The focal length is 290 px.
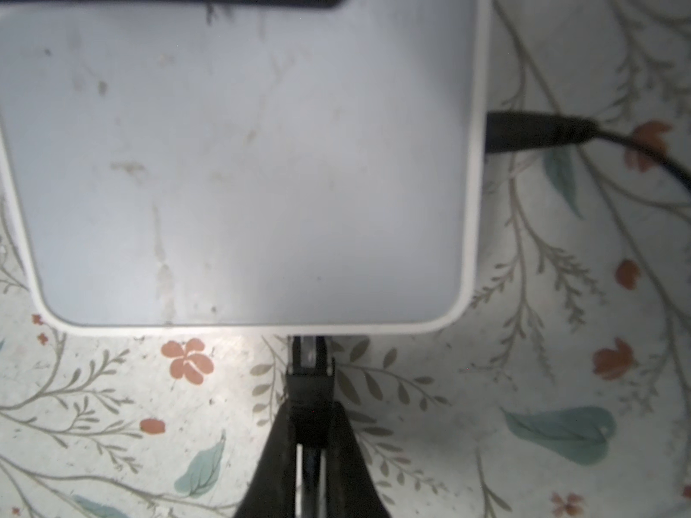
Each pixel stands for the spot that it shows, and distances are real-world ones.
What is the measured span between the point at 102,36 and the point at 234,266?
5.3cm

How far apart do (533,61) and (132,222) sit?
0.104 meters

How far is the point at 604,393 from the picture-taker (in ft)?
0.320

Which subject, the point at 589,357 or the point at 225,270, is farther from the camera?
the point at 589,357

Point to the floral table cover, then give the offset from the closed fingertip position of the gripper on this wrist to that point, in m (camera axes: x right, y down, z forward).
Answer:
(93,404), offset (-0.077, 0.000, 0.000)

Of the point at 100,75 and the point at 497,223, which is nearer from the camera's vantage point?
the point at 100,75

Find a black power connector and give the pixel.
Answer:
[532, 132]

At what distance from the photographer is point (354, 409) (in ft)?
0.318

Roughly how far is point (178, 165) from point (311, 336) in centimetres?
5.1

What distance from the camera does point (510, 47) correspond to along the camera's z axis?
0.247 feet

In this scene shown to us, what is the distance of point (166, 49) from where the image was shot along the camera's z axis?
0.185ft

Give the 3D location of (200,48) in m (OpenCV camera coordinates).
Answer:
(-0.030, -0.041, 0.057)

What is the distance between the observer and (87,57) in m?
0.056

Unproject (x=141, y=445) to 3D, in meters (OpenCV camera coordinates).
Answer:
(-0.074, 0.063, 0.098)

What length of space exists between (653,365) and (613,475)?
0.036 metres

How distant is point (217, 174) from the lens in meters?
0.063

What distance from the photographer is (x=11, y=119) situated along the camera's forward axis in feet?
0.189

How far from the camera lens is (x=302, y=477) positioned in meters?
0.067
